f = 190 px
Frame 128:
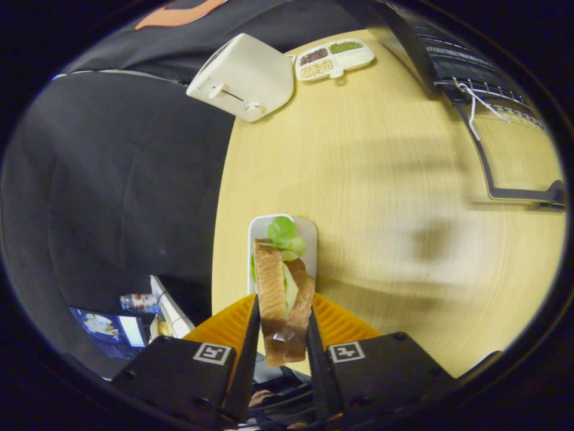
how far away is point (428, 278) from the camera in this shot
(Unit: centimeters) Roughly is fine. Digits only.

14

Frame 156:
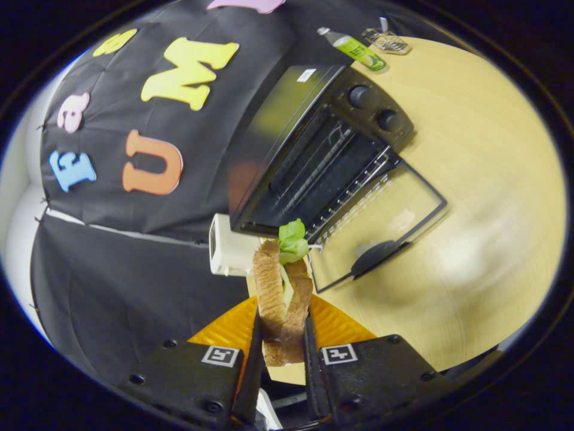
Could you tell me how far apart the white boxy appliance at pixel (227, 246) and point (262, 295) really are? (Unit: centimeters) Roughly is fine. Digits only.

46

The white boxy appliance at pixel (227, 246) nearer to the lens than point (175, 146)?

Yes

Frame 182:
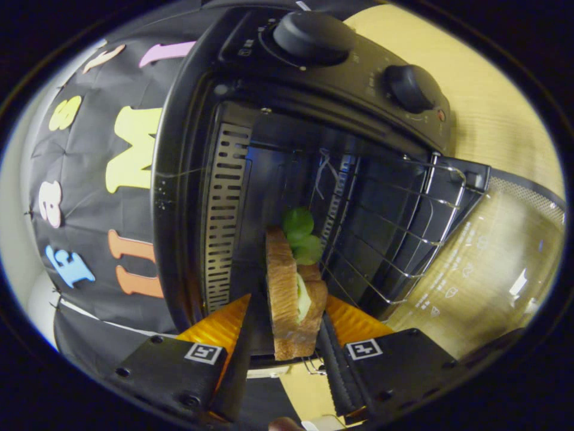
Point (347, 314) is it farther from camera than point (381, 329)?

Yes

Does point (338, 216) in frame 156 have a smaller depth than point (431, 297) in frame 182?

No

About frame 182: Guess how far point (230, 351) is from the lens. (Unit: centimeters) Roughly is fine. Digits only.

6

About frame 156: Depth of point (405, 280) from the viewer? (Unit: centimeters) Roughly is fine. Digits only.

23

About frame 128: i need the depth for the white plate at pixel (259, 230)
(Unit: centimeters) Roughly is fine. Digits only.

23

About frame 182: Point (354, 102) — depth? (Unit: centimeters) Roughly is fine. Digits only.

8

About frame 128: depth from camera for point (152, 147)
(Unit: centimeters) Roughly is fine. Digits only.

53

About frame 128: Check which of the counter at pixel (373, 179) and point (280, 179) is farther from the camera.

point (280, 179)

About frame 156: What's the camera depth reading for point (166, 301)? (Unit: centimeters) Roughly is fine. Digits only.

68

